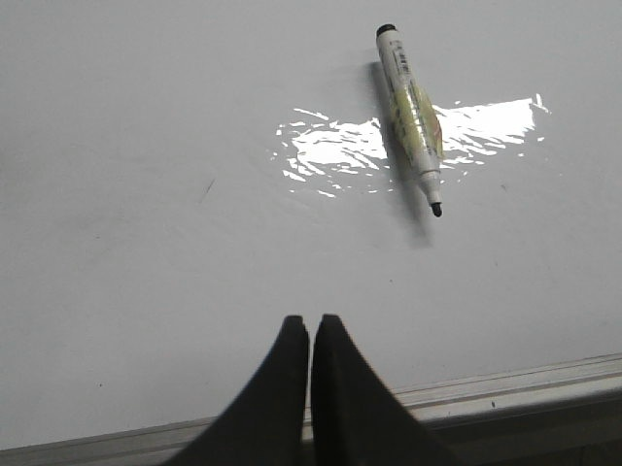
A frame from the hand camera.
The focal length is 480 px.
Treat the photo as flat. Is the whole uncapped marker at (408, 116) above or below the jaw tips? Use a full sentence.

The whole uncapped marker at (408, 116) appears above the jaw tips in the photo.

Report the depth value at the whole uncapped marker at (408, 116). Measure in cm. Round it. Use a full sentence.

The whole uncapped marker at (408, 116) lies at roughly 29 cm from the camera.

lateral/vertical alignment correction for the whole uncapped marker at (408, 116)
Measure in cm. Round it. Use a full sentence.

You point straight at the whole uncapped marker at (408, 116) after moving 6 cm right and 3 cm up.

